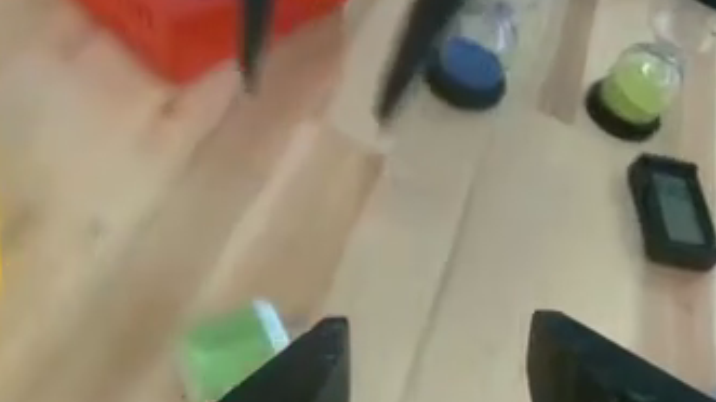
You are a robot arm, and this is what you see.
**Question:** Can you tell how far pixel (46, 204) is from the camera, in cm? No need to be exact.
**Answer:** About 28 cm.

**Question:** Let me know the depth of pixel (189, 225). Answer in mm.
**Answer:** About 294 mm.

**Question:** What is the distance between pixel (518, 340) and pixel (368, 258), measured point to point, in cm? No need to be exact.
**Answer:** About 7 cm.

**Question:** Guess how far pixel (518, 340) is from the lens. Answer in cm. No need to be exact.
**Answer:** About 30 cm.

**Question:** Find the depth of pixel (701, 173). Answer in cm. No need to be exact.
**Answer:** About 39 cm.

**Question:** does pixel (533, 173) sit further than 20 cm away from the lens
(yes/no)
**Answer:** Yes.

